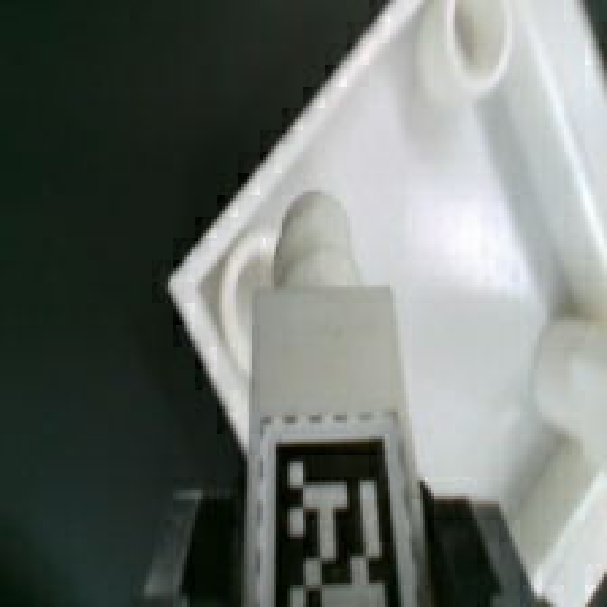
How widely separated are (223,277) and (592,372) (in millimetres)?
167

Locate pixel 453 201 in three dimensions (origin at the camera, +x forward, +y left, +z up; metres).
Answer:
(0.207, -0.070, 0.026)

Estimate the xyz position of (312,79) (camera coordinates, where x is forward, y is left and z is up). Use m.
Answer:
(0.188, -0.002, 0.054)

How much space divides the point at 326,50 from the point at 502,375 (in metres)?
0.127

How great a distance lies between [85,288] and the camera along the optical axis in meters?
0.172

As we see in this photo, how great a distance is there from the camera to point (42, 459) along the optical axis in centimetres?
17.3

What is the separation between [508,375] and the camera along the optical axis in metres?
0.220

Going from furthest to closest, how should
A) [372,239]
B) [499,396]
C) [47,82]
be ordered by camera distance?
1. [499,396]
2. [372,239]
3. [47,82]

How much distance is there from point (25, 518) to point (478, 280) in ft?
0.688

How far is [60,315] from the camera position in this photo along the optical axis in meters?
0.171

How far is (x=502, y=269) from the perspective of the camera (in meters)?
0.215

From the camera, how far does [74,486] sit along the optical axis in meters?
0.177

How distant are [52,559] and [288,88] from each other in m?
0.148

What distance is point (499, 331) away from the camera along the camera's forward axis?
21.7cm

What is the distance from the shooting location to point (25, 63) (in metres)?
0.163

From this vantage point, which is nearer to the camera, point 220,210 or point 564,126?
point 220,210

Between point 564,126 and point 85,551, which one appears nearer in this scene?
point 85,551

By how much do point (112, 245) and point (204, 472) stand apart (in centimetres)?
6.6

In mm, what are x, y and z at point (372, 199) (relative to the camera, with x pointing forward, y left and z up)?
(197, -30, 26)

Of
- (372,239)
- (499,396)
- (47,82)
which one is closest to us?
(47,82)

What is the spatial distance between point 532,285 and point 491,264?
0.081 ft

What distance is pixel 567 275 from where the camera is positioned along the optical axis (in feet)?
0.734

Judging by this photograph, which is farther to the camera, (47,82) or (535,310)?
(535,310)
